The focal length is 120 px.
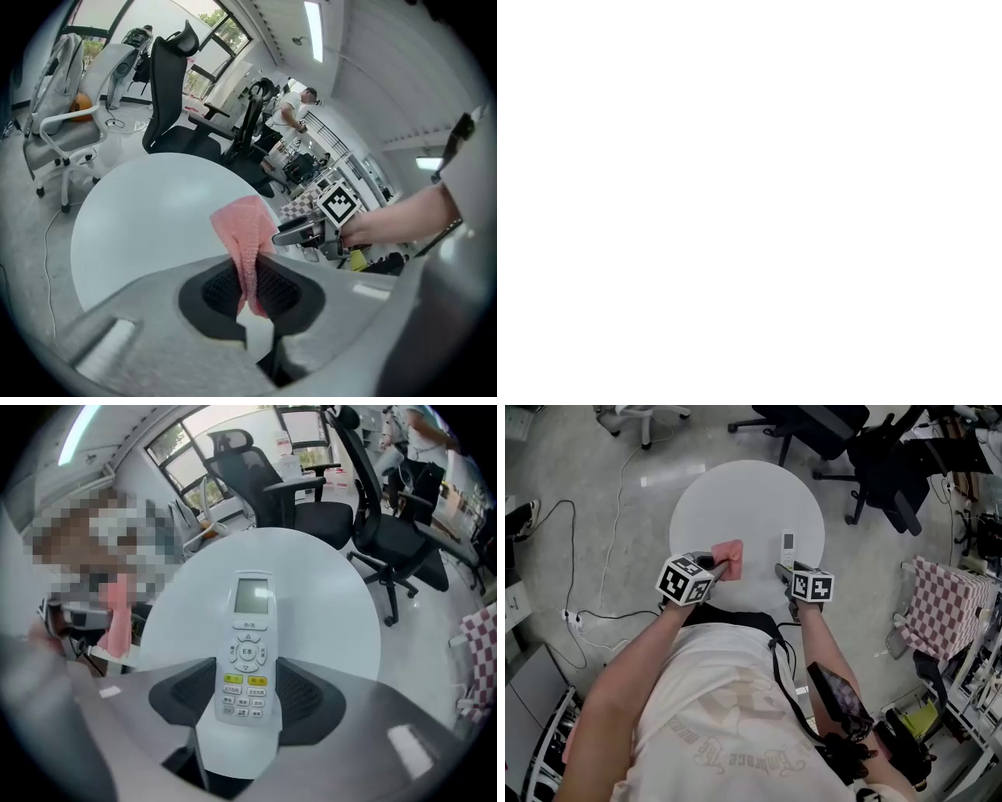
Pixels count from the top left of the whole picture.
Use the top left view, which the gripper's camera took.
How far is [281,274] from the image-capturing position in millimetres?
66

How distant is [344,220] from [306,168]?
3.322 m

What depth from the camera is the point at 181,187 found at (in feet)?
0.795

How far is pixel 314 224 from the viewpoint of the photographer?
8.49 inches

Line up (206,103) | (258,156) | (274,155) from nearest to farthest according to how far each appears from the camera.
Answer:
(206,103), (258,156), (274,155)

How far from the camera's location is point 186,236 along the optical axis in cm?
18.8

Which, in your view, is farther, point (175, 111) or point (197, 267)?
point (175, 111)

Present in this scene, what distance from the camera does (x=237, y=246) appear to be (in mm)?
94

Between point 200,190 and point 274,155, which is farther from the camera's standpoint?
point 274,155

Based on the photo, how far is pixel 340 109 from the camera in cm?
241.0

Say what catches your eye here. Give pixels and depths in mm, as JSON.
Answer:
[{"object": "cloth", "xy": [247, 232], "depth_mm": 96}]

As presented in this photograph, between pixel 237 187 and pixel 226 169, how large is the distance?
0.082 m

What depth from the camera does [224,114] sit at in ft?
2.983

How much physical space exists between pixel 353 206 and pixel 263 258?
0.670 feet

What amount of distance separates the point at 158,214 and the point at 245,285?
0.180 meters

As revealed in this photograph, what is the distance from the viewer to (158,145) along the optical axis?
60.8 centimetres

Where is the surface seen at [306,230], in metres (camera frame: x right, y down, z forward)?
(0.119, 0.067, 0.221)

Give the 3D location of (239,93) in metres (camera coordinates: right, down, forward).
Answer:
(-0.240, -2.732, 2.494)
